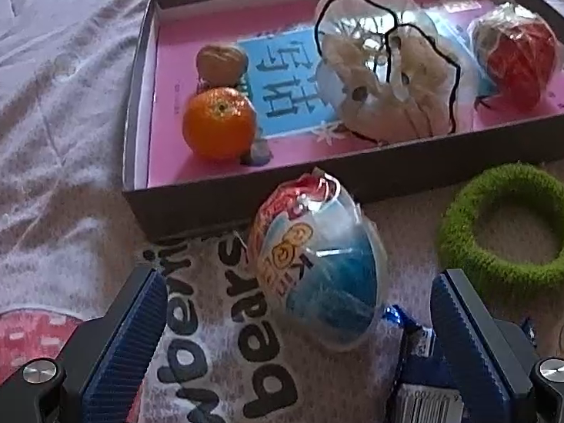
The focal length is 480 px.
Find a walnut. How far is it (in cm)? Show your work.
Location: (221, 64)
Endpoints: (195, 65), (247, 65)
Apparent size = 247 - 195 = 52 px
Real size ≈ 3.4 cm
Depth = focal length · real size / apparent size = 480 · 3.4 / 52 = 31.4 cm
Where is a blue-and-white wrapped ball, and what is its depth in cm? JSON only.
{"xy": [319, 263], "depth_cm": 15.7}
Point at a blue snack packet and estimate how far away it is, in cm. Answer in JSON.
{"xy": [423, 421], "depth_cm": 14.3}
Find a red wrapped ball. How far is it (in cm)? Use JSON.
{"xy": [515, 55], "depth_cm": 25.9}
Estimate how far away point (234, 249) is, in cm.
22.3
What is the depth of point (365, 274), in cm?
15.8
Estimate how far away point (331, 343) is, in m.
0.161
